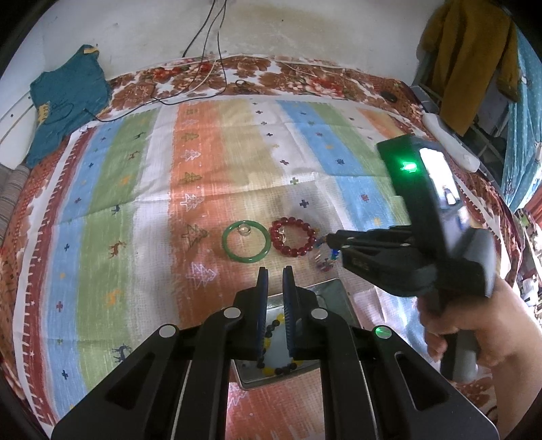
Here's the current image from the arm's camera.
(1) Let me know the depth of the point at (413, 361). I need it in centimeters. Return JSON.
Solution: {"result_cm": 4.6}
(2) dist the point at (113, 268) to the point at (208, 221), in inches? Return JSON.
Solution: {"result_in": 6.9}
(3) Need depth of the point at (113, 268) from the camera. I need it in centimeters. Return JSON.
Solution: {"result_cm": 24.1}
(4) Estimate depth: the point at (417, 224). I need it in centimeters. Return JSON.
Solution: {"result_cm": 10.5}
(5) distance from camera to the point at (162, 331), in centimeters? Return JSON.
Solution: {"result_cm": 6.3}
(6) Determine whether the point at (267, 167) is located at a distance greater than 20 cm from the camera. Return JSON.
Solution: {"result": true}
